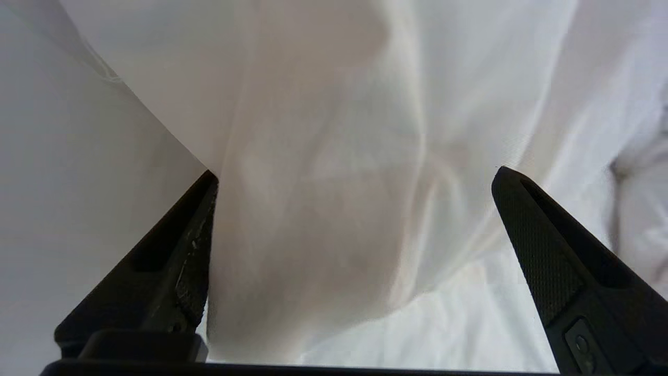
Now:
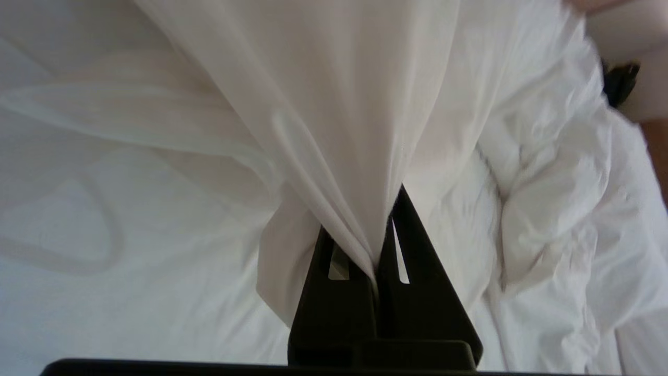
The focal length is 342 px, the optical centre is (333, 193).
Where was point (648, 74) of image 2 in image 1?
out of view
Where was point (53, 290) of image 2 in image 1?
out of view
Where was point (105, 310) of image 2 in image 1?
out of view
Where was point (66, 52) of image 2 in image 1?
out of view
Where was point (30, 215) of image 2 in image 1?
out of view
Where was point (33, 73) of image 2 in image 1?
out of view
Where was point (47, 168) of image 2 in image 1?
out of view
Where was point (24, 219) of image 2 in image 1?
out of view
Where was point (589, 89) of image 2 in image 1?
out of view
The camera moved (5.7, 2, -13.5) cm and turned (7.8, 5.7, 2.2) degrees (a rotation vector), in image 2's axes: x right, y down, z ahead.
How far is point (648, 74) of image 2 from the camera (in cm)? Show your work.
Match in image 1: out of view, so can't triangulate
Depth by eye: about 180.7 cm
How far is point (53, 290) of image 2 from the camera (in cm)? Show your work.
Match in image 1: out of view, so can't triangulate
Depth by eye: about 21.2 cm
